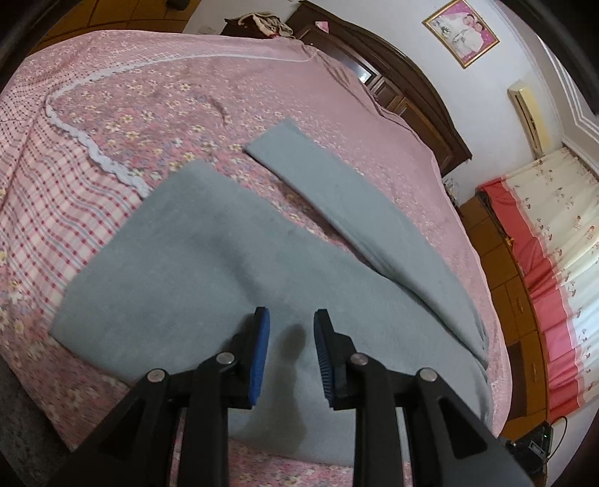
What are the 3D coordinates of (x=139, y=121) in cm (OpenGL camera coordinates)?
(-13.0, 11.6, -14.2)

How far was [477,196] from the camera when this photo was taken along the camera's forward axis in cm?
207.2

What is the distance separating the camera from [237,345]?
0.294 ft

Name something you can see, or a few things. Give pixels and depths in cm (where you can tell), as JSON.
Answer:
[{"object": "red band", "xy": [541, 275]}, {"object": "pink floral bedspread", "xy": [179, 97], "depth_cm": 19.4}]

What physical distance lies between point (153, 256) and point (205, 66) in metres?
0.372

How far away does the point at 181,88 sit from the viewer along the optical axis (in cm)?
20.6

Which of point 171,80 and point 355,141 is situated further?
point 355,141

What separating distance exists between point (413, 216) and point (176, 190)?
0.425 metres

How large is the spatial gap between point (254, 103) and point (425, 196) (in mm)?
568

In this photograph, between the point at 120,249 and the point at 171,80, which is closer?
the point at 120,249

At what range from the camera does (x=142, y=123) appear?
0.144 metres

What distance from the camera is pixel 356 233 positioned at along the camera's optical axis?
0.225 meters

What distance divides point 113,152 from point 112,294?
10.3cm

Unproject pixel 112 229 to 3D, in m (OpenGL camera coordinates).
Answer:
(-0.098, 0.014, -0.099)

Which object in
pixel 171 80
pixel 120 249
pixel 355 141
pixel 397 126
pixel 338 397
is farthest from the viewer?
pixel 397 126

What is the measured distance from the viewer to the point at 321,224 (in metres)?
0.209

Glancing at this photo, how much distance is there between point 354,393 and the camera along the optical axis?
6.5cm

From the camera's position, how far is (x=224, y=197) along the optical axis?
0.483ft
